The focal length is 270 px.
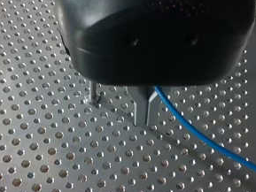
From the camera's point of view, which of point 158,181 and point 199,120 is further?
point 199,120

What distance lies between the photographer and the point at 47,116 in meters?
0.31

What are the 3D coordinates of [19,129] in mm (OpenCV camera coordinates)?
(-119, 37, 296)

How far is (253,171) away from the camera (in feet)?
0.98

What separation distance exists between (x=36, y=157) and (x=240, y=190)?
0.22m

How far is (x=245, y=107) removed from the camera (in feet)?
1.15

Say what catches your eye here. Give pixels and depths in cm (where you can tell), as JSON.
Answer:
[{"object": "blue cable", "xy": [220, 148]}, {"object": "thin post", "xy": [92, 95], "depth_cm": 32.2}]

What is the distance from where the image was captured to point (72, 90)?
13.15 inches

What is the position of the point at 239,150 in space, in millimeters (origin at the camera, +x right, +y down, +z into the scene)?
(130, 63, 314)

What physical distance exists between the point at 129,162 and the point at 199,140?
3.49 inches

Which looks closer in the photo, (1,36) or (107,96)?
(107,96)

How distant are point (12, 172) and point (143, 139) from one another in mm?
142

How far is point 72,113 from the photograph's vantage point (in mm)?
316

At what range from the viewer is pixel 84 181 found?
272mm

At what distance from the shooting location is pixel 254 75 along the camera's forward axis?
0.38 m

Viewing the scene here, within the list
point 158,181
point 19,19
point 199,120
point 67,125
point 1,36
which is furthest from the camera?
point 19,19

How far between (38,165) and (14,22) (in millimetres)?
222

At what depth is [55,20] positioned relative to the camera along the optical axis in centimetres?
40.1
